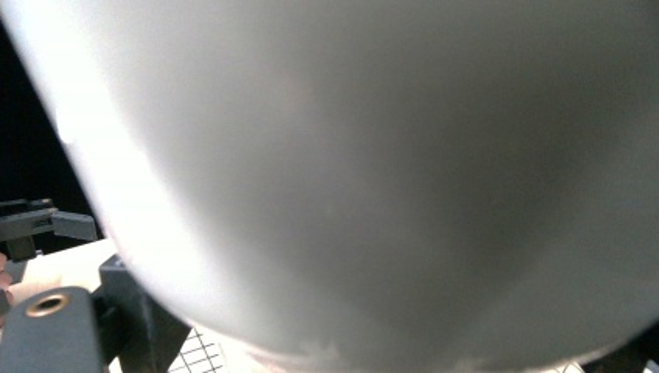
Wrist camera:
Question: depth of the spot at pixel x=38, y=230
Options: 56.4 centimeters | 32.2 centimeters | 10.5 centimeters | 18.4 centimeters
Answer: 32.2 centimeters

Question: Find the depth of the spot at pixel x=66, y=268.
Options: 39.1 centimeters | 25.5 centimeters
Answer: 39.1 centimeters

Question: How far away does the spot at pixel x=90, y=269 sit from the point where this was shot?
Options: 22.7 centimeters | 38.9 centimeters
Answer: 38.9 centimeters

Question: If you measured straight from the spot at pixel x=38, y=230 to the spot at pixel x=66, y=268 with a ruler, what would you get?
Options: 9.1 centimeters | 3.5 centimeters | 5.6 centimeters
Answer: 9.1 centimeters

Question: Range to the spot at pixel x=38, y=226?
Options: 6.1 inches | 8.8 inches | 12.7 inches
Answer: 12.7 inches

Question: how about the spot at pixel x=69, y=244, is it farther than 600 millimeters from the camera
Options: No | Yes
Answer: No

